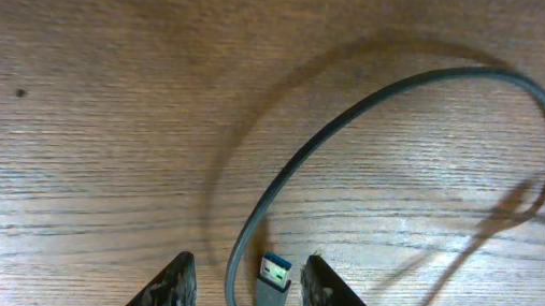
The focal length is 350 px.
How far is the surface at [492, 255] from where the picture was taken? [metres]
0.181
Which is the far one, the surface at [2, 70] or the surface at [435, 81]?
surface at [435, 81]
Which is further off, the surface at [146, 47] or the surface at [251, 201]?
surface at [251, 201]
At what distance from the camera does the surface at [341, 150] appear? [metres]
0.145
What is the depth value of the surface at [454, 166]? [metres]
0.156
